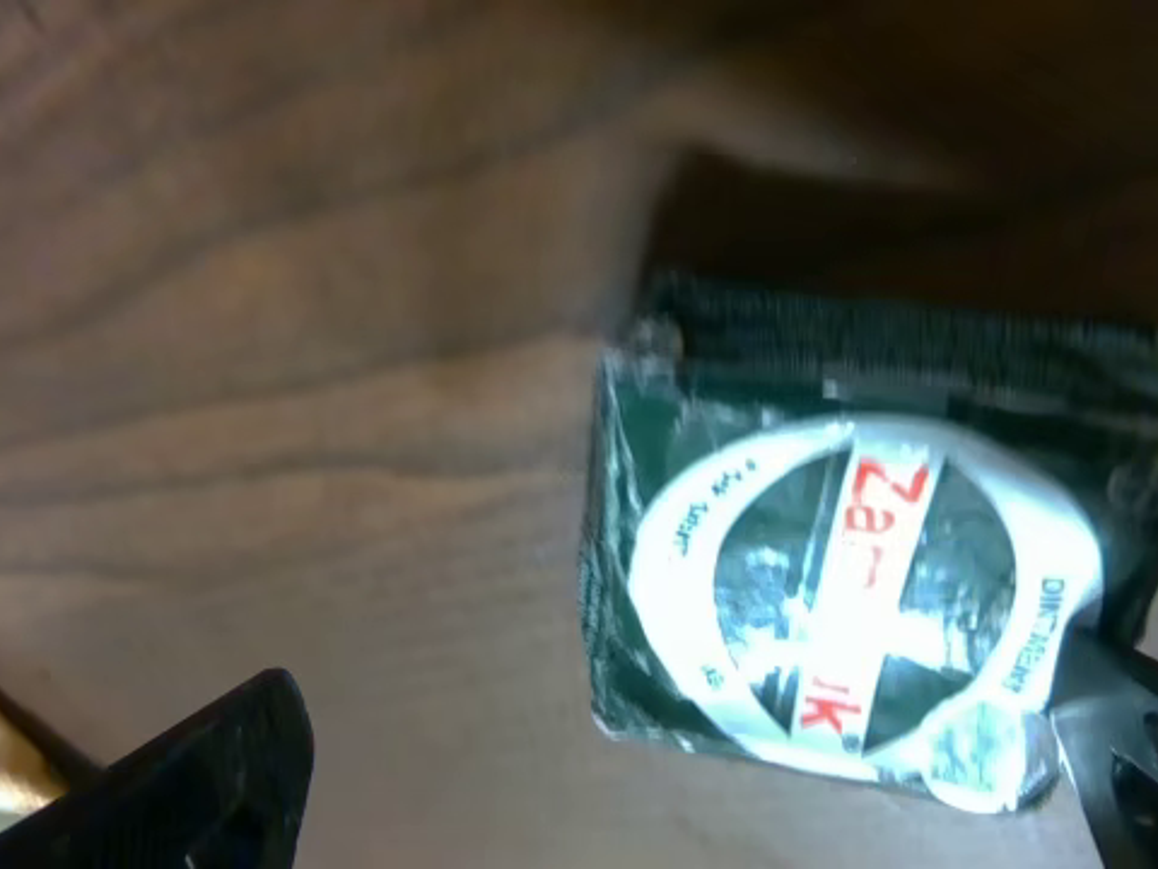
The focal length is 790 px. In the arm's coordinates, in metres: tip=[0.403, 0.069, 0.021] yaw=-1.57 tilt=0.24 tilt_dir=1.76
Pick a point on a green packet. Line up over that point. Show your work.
Green packet: at (901, 479)
Spot straight below the gripper: (677, 663)
Error right in the picture ~ 0.024 m
Error up in the picture ~ 0.031 m
Picture right, in the arm's axes = (cos(yaw), sin(yaw)) = (cos(-1.57), sin(-1.57)) = (0.001, -1.000)
Picture up, in the arm's axes = (-sin(yaw), cos(yaw)) = (1.000, 0.001)
Move = error right * picture right + error up * picture up = 0.024 * (0.001, -1.000) + 0.031 * (1.000, 0.001) = (0.031, -0.024) m
Goal = tip + move = (0.403, 0.069) + (0.031, -0.024) = (0.434, 0.045) m
Length of the move = sqrt(0.031**2 + (-0.024)**2) = 0.039 m
Lined up already (within 0.02 m)? 0.039 >= 0.02, so no
